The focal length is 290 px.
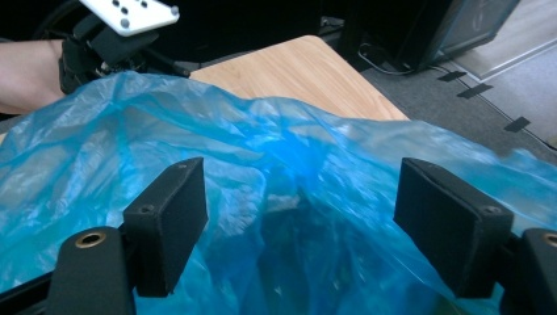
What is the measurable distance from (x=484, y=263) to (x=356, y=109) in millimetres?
417

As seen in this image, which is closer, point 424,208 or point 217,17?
point 424,208

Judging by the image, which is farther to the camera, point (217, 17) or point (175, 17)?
point (217, 17)

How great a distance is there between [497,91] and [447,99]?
302mm

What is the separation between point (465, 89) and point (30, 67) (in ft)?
5.732

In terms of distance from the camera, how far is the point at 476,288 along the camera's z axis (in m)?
0.070

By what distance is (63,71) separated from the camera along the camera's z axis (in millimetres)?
215

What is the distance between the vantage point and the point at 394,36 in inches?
55.72

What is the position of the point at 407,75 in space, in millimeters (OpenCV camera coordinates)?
(702, -442, 1535)

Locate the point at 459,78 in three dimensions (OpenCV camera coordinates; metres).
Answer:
(0.981, -0.429, 1.535)

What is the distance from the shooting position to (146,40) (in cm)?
22.2

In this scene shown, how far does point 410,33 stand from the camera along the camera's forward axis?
1.346 m

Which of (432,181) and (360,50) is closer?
(432,181)

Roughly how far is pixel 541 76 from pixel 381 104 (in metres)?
1.727

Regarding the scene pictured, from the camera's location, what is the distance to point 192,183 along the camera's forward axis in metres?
0.088

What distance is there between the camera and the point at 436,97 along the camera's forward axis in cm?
144.3

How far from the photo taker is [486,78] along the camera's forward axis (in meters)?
1.545

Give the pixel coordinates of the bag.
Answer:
[296,151]
